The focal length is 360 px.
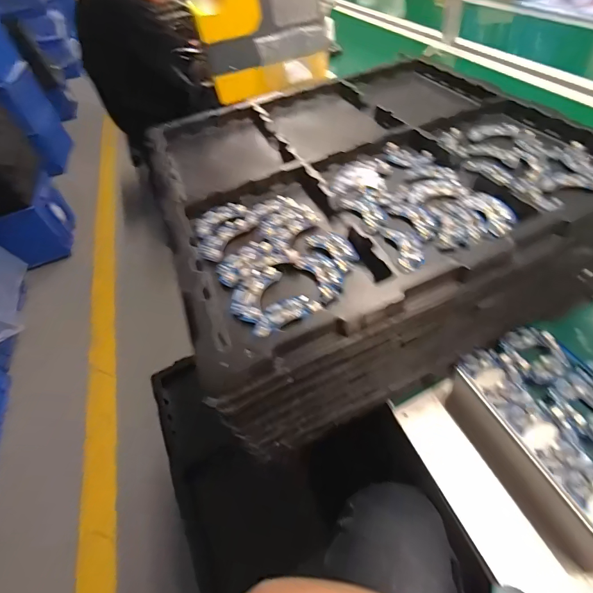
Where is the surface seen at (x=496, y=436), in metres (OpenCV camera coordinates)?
(0.188, 0.129, 0.336)

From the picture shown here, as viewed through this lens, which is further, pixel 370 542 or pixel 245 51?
pixel 245 51

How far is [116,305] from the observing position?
1589mm

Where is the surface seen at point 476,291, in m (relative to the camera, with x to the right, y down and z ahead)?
(0.176, -0.006, 0.340)

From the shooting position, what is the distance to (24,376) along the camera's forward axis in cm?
183.8

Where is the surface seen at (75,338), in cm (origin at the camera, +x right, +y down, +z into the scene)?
(-110.0, 20.0, 198.5)

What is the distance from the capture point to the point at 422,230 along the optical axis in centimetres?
37.1

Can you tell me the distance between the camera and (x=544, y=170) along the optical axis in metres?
0.40

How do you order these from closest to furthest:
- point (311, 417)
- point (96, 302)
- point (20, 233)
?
1. point (311, 417)
2. point (96, 302)
3. point (20, 233)

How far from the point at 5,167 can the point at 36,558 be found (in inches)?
61.36

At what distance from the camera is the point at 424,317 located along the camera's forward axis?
34.2 centimetres

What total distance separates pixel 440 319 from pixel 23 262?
1960mm

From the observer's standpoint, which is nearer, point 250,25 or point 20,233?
point 250,25

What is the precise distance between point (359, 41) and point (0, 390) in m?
1.70

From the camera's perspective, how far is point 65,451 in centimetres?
184.7

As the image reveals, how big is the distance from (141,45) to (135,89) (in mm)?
162

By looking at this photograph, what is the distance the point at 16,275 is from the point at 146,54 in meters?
1.06

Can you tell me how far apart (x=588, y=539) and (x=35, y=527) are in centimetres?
204.0

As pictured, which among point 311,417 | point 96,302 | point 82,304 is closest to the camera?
point 311,417

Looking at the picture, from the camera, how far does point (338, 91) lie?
630 mm

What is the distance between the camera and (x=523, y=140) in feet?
1.45

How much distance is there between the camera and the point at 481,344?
1.405 ft
